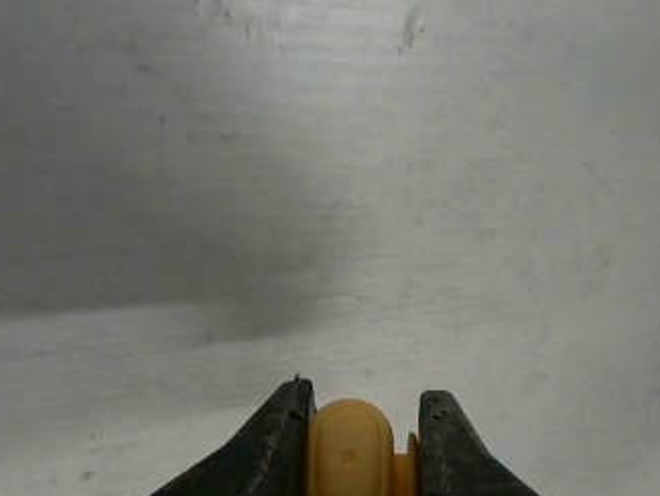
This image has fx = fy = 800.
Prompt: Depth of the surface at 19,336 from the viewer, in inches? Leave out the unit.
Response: 5.9

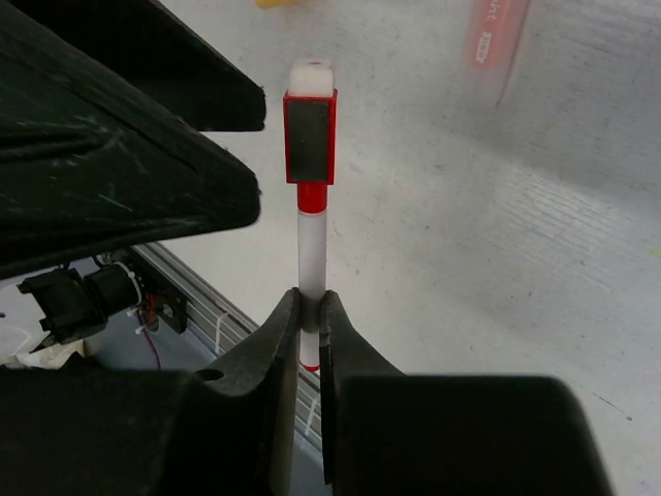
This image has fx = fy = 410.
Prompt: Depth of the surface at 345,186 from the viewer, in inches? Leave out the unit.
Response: 11.2

